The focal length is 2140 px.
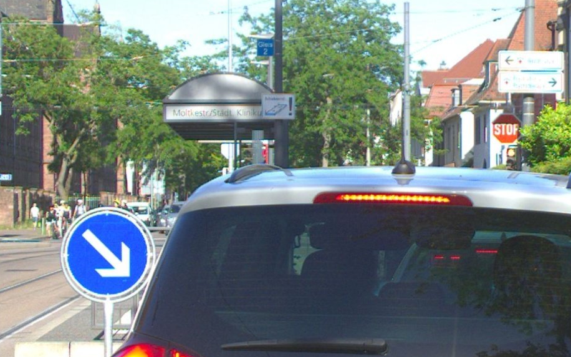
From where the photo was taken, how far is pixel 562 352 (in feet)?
19.2

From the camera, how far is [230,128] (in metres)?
35.6

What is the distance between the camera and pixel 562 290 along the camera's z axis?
19.2 feet

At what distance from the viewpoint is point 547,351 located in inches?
228
